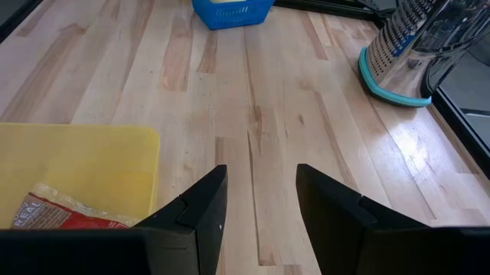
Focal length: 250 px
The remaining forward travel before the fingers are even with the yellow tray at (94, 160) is 14 centimetres.
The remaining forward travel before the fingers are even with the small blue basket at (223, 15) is 42 centimetres.
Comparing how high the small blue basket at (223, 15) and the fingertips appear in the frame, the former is higher.
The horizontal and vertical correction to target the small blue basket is 5 centimetres to the left and 10 centimetres up.
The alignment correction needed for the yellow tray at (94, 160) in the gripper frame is 17 centimetres to the left and 6 centimetres down.
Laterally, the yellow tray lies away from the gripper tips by 17 centimetres to the left.
